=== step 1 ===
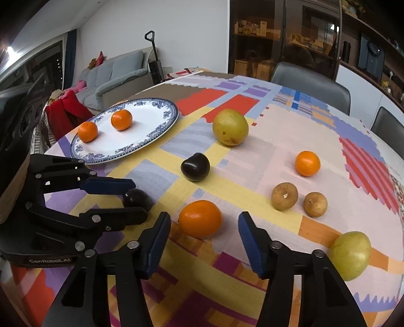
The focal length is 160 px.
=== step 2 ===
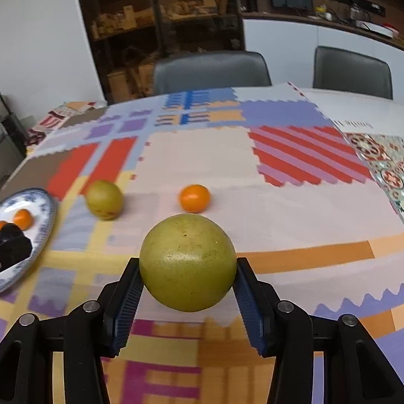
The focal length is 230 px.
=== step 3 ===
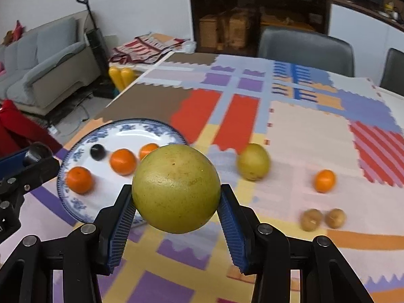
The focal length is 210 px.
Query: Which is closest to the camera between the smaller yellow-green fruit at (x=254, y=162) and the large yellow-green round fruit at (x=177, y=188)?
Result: the large yellow-green round fruit
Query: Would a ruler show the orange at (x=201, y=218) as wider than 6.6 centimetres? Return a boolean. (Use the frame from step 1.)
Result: false
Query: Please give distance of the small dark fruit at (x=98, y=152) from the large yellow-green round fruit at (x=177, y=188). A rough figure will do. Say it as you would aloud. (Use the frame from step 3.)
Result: twenty-six centimetres
